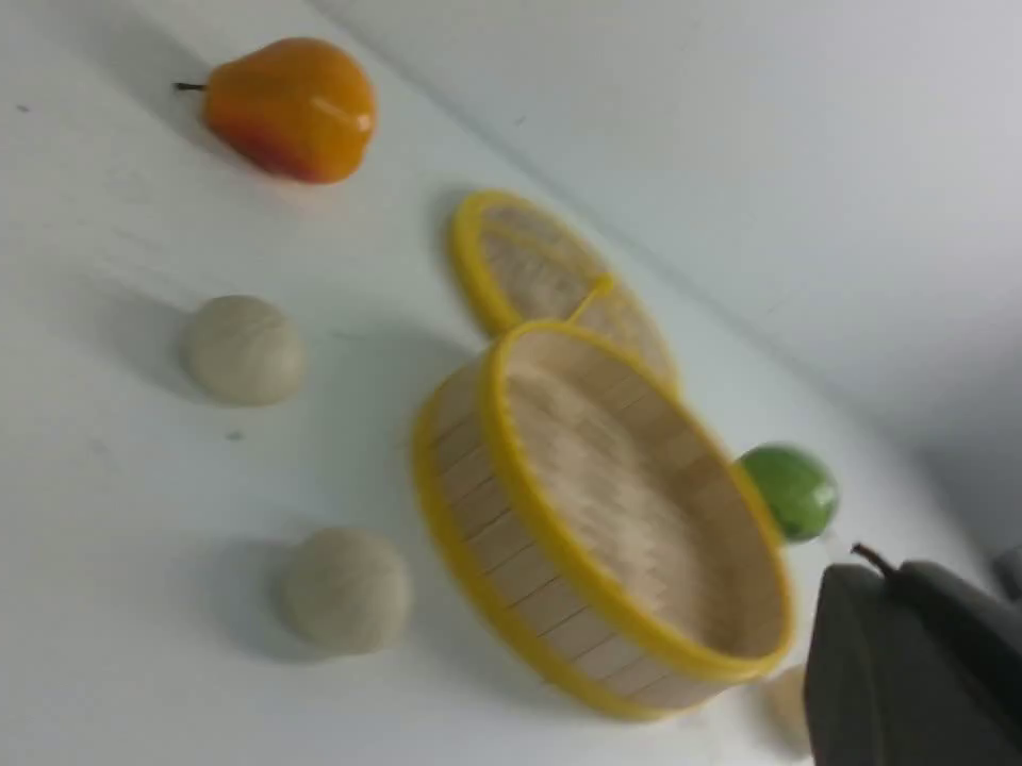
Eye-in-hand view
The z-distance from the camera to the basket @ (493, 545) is 42.1 cm.
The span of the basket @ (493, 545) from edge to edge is 19.1 cm.
